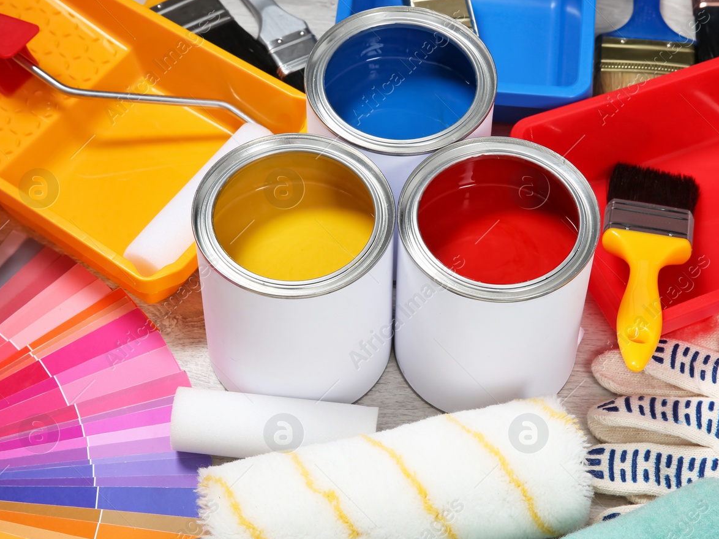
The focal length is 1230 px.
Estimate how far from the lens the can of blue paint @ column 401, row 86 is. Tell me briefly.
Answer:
Looks like 70.3 cm.
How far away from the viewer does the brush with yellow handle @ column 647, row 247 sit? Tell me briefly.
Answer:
Roughly 68.2 cm from the viewpoint.
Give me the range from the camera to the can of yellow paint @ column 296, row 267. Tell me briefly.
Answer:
The can of yellow paint @ column 296, row 267 sits about 64.4 cm away.
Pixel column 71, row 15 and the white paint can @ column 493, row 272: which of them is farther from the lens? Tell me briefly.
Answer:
Pixel column 71, row 15 is deeper.
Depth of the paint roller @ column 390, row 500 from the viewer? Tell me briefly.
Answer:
Depth: 61.9 cm.
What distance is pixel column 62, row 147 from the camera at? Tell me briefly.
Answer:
Approximately 76.0 cm.
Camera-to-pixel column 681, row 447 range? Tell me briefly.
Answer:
It's about 67.5 cm away.
